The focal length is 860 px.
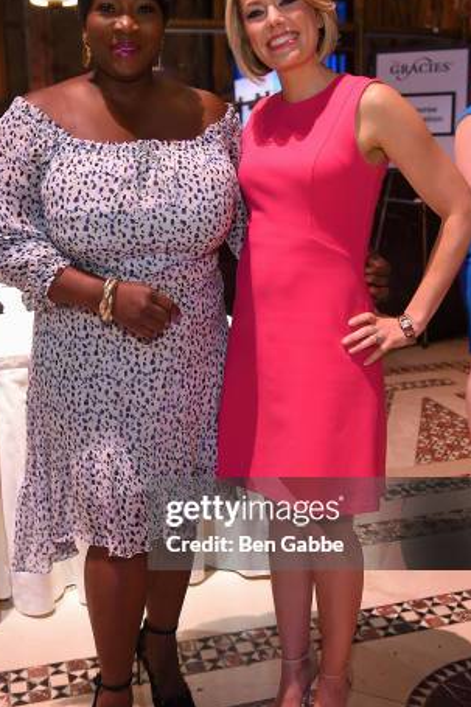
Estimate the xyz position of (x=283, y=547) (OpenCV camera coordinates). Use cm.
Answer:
(11, 43, 190)

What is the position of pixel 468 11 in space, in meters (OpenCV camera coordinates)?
(1.73, -2.54, 6.49)

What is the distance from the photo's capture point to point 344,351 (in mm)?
1709

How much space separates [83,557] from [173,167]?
1.35m

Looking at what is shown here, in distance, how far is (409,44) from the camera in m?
6.06

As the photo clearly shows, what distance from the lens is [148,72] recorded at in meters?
1.70

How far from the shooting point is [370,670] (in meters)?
2.24

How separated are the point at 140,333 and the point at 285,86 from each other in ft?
1.89

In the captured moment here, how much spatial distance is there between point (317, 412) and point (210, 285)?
348mm

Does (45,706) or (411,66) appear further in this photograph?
(411,66)

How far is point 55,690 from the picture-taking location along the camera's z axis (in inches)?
85.8

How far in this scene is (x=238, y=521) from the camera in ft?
7.75

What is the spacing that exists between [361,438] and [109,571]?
0.57 m

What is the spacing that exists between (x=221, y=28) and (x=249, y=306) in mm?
4125

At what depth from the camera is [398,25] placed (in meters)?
7.91

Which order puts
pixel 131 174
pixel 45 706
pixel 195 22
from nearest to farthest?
pixel 131 174 < pixel 45 706 < pixel 195 22

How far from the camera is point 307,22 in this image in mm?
1640

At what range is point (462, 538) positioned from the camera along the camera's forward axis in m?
3.05

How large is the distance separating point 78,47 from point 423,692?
13.4m

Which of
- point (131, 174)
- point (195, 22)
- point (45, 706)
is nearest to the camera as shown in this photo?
point (131, 174)

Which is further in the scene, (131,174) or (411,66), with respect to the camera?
(411,66)

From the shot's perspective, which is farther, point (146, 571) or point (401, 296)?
point (401, 296)

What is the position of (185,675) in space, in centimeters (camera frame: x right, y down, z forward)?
(-13, 84, 224)
